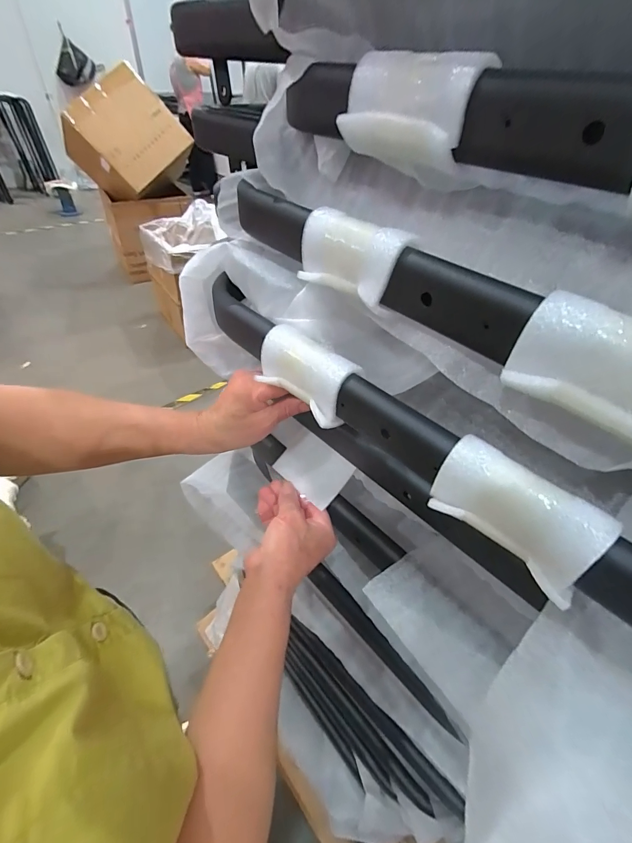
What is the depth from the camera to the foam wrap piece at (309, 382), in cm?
29.2
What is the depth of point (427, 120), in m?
0.206
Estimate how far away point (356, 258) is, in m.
0.239
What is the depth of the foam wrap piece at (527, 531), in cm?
20.3
